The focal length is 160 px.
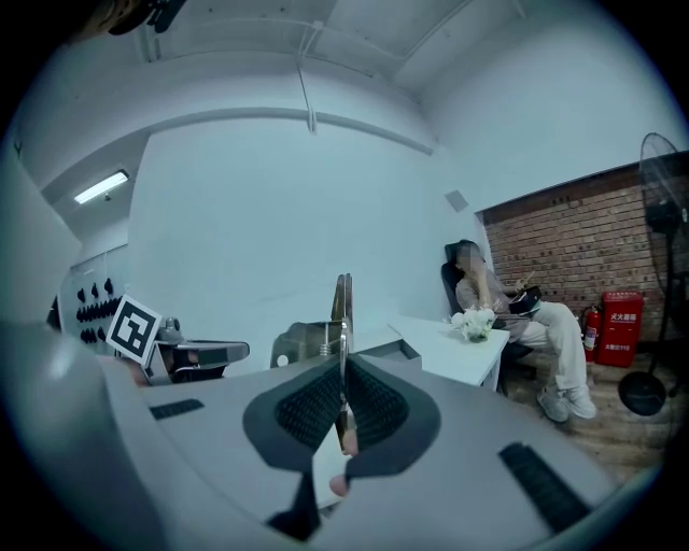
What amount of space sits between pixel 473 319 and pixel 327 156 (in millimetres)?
1123

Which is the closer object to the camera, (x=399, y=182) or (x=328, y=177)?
(x=328, y=177)

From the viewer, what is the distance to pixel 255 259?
67.3 centimetres

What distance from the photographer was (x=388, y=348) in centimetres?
53.7

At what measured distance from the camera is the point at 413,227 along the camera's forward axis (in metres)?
1.11

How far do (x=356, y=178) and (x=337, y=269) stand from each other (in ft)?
2.00

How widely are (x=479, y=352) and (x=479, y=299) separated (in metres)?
0.62

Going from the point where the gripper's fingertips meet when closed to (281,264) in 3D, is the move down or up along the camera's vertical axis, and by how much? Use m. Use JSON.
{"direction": "up", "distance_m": 0.104}

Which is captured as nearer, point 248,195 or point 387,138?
point 248,195

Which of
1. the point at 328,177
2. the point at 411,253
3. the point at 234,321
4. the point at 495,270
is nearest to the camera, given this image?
the point at 234,321

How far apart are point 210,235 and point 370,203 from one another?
890 mm

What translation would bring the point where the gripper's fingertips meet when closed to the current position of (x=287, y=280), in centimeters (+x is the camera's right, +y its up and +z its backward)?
(-26.3, 2.9, -62.1)

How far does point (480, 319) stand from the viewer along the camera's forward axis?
17.76 inches

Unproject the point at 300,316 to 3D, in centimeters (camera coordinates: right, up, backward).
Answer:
(-21.3, -19.6, -73.5)

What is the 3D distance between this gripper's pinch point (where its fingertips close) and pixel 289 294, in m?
0.67

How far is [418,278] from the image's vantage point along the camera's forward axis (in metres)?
1.08

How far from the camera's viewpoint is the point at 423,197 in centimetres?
121.9

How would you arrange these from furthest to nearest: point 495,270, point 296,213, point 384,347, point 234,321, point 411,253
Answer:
point 495,270 > point 411,253 > point 296,213 > point 234,321 > point 384,347

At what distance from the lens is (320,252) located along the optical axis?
0.80 meters

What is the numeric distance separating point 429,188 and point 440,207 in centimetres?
20.1

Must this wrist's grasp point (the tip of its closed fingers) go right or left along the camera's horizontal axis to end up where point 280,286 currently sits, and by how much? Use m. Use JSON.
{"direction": "left", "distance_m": 0.294}

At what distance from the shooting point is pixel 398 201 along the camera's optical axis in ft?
3.54

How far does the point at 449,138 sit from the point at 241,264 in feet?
7.12

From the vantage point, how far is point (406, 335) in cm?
69.7

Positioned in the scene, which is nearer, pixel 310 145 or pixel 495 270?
pixel 310 145

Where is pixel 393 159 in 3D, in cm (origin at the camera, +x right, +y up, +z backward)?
(37.8, 93.0, -112.3)

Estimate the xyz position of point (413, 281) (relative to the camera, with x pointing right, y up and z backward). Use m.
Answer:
(0.459, -0.043, -1.058)
